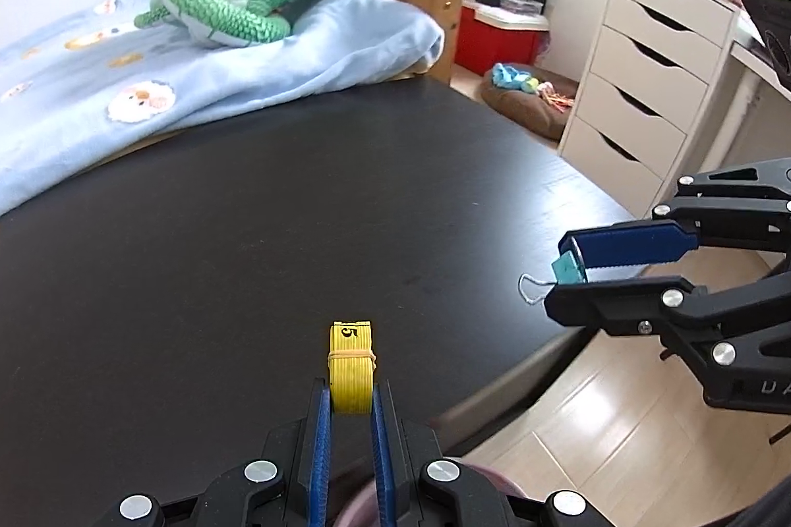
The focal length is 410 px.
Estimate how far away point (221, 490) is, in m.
0.071
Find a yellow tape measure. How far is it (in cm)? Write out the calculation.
Location: (351, 360)
Edge pixels: (351, 322), (351, 413)
Size in the image = 413 − 322 = 91 px
True size ≈ 2.8 cm
Depth = focal length × true size / size in the image = 410 × 2.8 / 91 = 12.6 cm
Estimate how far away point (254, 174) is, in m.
0.352
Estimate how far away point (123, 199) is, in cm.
33.4
